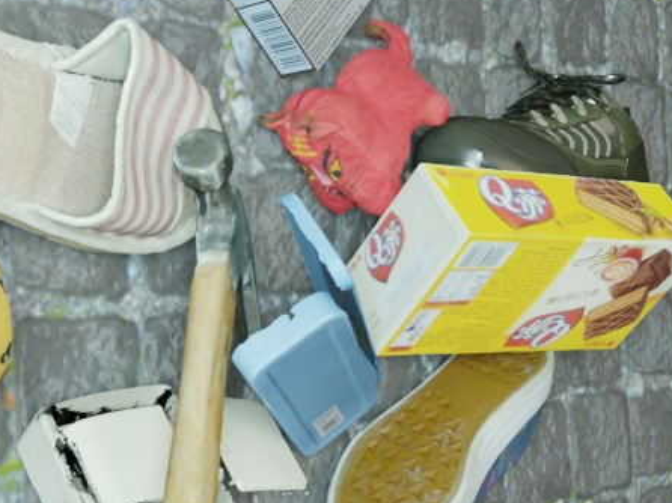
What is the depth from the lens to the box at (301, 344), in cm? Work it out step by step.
Edges: (288, 193), (310, 455)
Physical size across the line of sight ≈ 14.7 cm
Apparent size = √((310 - 288)² + (455 - 193)²) = 263 px
Focal length ≈ 1380 px
Depth = focal length · physical size / apparent size = 1380 · 14.7 / 263 = 77.1 cm
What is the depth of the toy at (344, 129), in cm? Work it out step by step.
Edges: (309, 186), (428, 82)
Physical size across the line of sight ≈ 9.7 cm
Apparent size = √((428 - 309)² + (186 - 82)²) = 158 px
Depth = focal length · physical size / apparent size = 1380 · 9.7 / 158 = 84.7 cm
